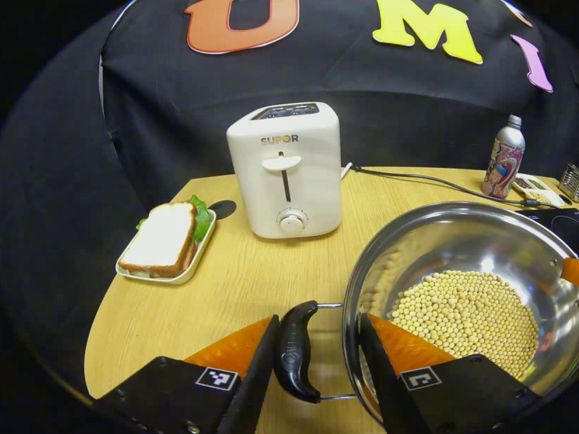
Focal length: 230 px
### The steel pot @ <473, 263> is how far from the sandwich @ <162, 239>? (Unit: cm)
approximately 36.2 centimeters

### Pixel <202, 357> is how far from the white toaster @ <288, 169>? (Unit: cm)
approximately 18.4 centimeters

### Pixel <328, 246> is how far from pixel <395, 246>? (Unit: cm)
approximately 9.9 centimeters

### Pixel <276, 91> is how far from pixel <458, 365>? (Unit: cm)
approximately 54.2 centimeters

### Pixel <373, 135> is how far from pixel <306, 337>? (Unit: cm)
approximately 50.1 centimeters

